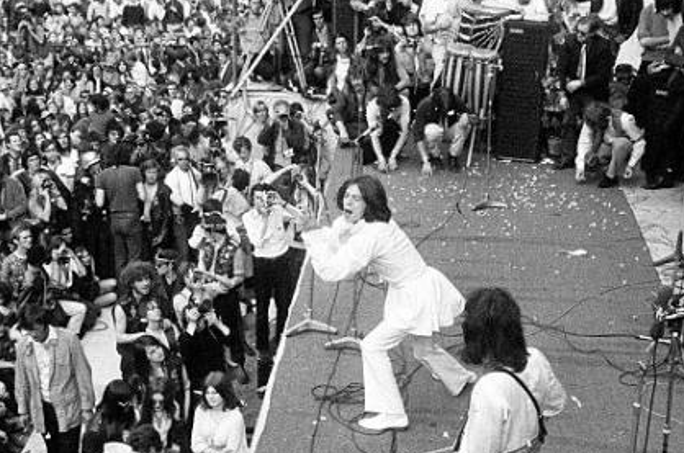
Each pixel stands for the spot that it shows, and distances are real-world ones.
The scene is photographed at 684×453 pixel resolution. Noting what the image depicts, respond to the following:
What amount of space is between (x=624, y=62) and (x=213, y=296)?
20.0ft

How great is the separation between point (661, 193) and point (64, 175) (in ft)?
18.8

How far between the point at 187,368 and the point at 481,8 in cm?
560

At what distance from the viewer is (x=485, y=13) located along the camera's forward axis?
39.5 ft

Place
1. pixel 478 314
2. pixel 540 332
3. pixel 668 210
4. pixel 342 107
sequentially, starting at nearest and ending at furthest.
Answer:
pixel 478 314
pixel 540 332
pixel 668 210
pixel 342 107

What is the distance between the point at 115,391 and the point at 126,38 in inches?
599

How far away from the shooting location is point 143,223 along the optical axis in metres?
11.1

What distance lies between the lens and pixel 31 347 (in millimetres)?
7347

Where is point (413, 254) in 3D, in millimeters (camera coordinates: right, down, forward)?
(384, 151, 6481)

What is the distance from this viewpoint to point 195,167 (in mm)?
11213

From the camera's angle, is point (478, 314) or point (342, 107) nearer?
point (478, 314)

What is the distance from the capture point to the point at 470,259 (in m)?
9.40

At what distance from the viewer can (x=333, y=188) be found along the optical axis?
461 inches

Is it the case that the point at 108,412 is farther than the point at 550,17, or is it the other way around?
the point at 550,17

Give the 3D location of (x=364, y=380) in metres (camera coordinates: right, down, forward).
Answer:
(0.13, 0.88, 6.86)

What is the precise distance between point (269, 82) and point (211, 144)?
269 inches

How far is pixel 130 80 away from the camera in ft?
55.1

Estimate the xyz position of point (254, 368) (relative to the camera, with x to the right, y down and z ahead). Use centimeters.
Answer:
(-73, 119, 1005)

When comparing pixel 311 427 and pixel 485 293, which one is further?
pixel 311 427

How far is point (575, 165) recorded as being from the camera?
11.9 metres

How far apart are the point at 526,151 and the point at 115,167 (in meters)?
4.03

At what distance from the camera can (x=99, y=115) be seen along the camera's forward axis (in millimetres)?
12976

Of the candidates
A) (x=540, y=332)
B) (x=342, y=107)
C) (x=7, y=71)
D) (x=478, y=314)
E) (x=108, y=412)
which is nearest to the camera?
(x=478, y=314)
